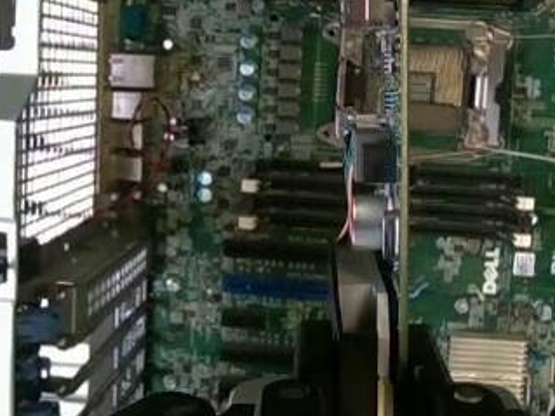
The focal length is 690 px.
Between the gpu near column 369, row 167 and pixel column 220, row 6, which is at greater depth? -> pixel column 220, row 6
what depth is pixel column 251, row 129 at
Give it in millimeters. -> 380 mm
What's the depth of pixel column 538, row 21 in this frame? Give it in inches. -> 13.8 in
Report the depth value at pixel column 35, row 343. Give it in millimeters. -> 297 mm
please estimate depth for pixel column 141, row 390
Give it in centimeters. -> 41.2 cm
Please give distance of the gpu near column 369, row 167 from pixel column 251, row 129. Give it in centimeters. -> 24.1 cm
